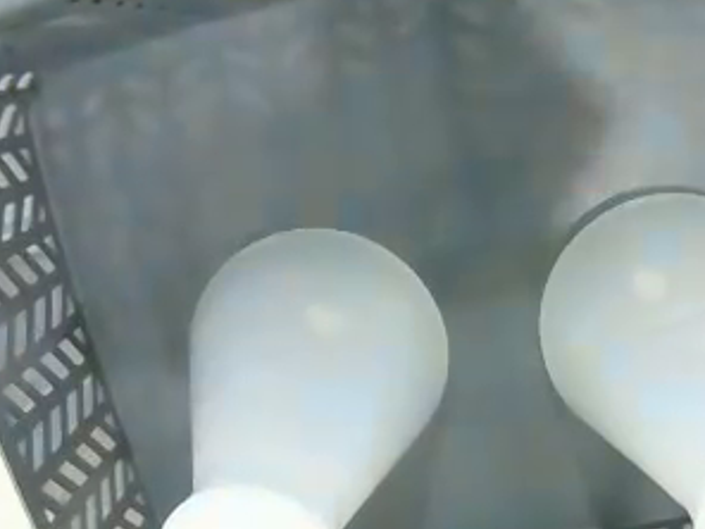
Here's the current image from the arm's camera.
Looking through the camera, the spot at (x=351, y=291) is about 25.3 centimetres away.
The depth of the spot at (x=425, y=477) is 30.0 centimetres.
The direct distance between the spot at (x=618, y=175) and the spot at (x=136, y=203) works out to 15.7 centimetres.
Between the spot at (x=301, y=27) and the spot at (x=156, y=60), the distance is 4.8 centimetres.
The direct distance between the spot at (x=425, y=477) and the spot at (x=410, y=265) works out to 7.8 centimetres.
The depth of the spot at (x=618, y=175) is 26.4 centimetres.
